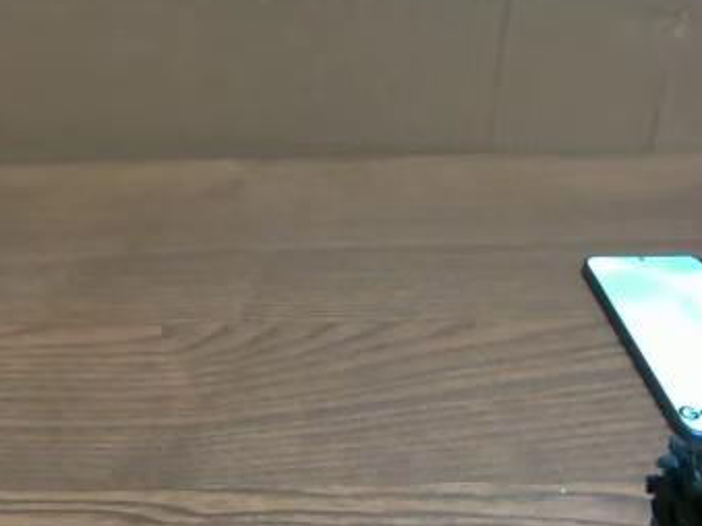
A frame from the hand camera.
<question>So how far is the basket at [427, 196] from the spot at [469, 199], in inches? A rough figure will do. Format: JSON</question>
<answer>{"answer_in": null}</answer>
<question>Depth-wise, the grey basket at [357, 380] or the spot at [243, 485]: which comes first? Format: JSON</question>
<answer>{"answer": null}</answer>
